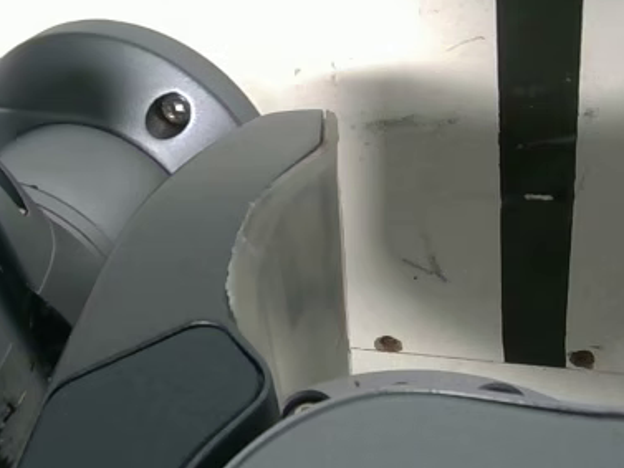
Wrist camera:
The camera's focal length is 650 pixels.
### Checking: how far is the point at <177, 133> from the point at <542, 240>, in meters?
0.110 m

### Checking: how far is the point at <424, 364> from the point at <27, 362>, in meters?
0.144 m

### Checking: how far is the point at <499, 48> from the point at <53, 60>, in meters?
0.121 m

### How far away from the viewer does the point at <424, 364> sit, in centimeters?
23.6 cm

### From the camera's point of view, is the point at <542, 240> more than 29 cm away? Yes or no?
no

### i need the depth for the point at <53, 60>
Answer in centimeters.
17.8 cm

